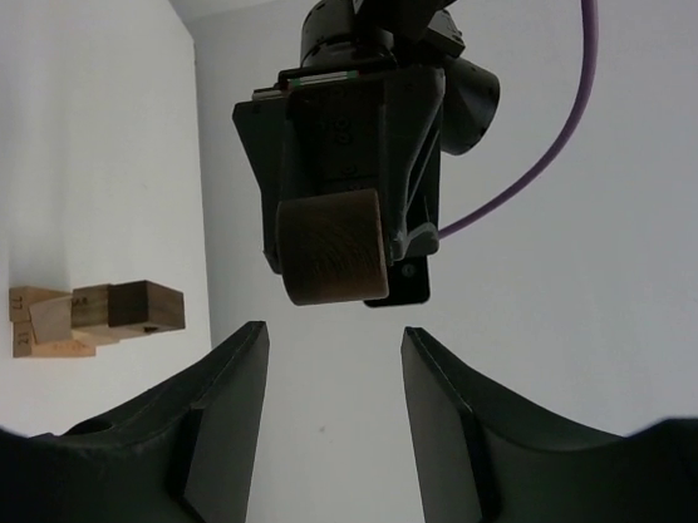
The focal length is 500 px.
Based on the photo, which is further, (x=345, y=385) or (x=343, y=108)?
(x=345, y=385)

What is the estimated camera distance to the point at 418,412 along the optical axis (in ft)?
0.383

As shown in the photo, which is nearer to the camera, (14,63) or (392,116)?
(392,116)

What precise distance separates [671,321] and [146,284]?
72.1 cm

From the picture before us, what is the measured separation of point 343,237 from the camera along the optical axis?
5.40 inches

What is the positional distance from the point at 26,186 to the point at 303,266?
0.344 meters

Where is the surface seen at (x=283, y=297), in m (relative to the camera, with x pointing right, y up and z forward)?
(-0.106, -0.058, 0.792)

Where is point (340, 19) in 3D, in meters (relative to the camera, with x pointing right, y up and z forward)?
(-0.004, 0.130, 0.265)

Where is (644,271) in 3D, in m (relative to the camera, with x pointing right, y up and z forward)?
(0.440, -0.015, 0.738)

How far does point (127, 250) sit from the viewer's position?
515 millimetres

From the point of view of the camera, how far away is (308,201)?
14.4 cm

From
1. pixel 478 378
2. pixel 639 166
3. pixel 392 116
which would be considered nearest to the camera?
pixel 478 378

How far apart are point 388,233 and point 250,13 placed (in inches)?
36.16

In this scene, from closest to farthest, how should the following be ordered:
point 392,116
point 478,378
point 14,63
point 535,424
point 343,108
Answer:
point 535,424 < point 478,378 < point 392,116 < point 343,108 < point 14,63

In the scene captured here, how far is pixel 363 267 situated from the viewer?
0.451 feet

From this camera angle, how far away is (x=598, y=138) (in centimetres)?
79.1

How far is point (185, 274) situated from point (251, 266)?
16.0 cm

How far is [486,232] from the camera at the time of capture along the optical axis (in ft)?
2.537

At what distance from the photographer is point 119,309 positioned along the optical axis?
336mm

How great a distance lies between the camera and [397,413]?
73.6 cm

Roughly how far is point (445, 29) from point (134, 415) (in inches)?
10.51
